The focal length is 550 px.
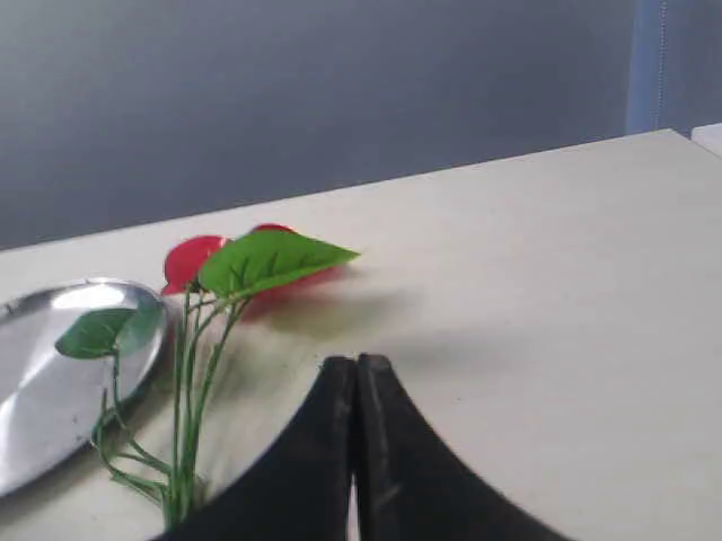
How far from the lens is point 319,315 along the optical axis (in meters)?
0.46

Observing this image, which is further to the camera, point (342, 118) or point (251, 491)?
point (342, 118)

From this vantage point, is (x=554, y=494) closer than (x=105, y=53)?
Yes

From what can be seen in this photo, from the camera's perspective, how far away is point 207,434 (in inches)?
14.82

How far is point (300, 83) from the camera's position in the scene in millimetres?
881

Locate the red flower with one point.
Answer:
[192,262]

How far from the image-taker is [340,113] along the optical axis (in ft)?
2.97

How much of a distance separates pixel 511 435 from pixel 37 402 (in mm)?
360

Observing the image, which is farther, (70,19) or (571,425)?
(70,19)

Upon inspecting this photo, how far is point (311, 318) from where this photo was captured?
46.2 cm

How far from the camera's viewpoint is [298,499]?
67mm

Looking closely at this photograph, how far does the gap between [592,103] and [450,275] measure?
1.941 feet

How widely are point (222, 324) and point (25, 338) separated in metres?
0.20

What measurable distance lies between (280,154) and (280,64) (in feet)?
0.48

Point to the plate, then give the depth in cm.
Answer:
(51, 378), 46.3 cm

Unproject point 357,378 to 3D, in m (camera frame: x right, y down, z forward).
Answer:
(0.000, 0.024, 0.103)

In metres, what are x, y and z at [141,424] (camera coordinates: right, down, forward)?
(-0.154, 0.125, 0.395)

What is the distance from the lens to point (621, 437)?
0.31 meters

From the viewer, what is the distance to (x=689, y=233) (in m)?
0.46
